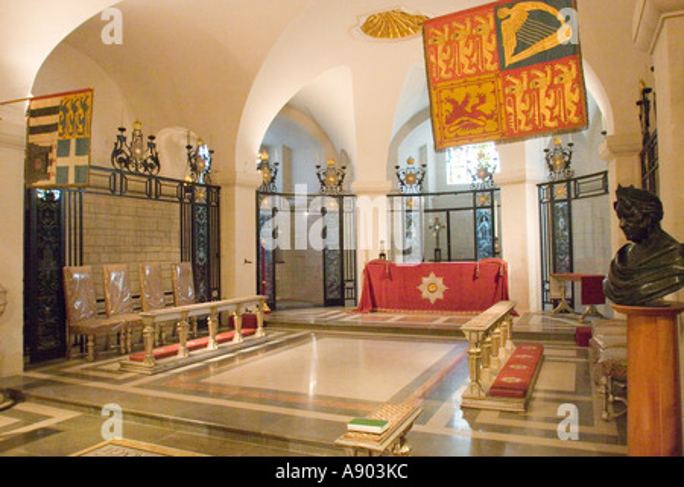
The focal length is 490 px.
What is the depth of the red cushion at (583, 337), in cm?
633.2
